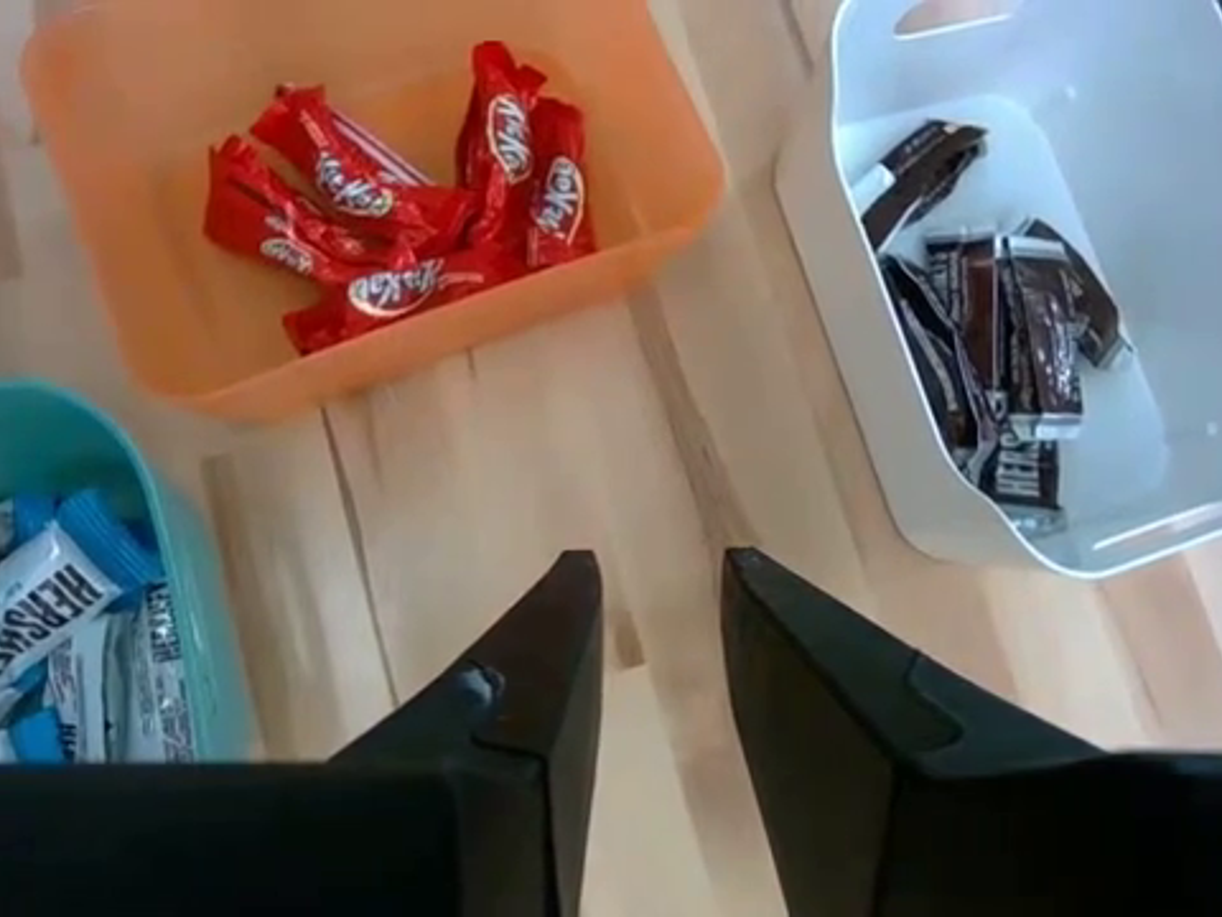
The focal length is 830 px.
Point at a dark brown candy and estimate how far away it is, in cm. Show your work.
Pixel: (943, 149)
Endpoints: (897, 149), (938, 201)
Span in pixels = √((938 − 897)² + (201 − 149)²) = 66 px
Actual span ≈ 2.6 cm
Distance from the camera = focal length × actual span / span in pixels = 830 × 2.6 / 66 = 32.7 cm
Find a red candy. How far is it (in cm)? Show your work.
Pixel: (416, 215)
Endpoints: (268, 109), (457, 243)
Span in pixels = √((457 − 268)² + (243 − 109)²) = 232 px
Actual span ≈ 8.0 cm
Distance from the camera = focal length × actual span / span in pixels = 830 × 8.0 / 232 = 28.6 cm
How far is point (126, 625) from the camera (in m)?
0.254
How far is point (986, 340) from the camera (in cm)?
30.2
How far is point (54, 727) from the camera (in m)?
0.249
